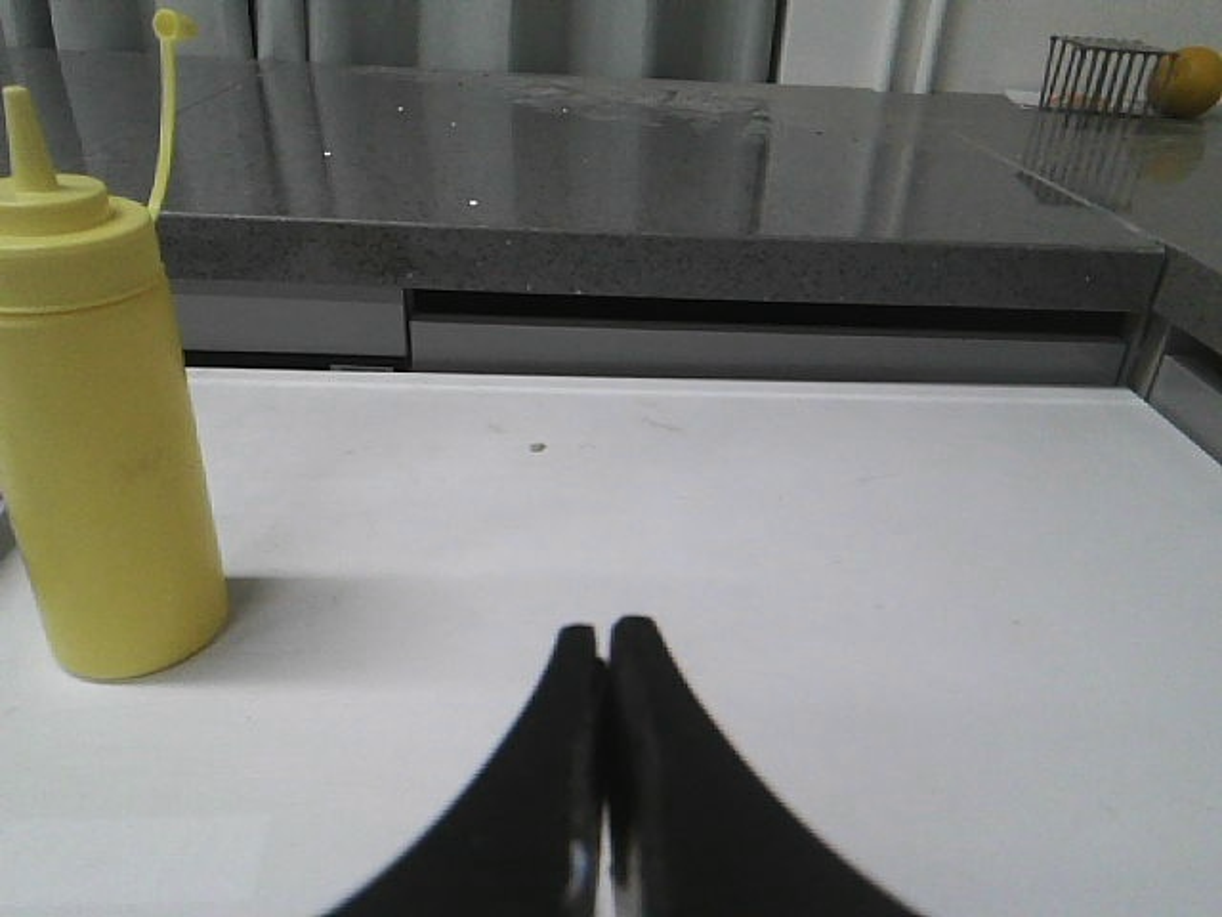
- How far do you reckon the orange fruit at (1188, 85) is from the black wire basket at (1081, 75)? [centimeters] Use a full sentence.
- A straight line from the orange fruit at (1188, 85) to the black wire basket at (1081, 75) would be 10.1 centimetres long.
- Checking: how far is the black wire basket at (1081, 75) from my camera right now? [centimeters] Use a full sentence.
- The camera's distance to the black wire basket at (1081, 75) comes out to 100.5 centimetres.
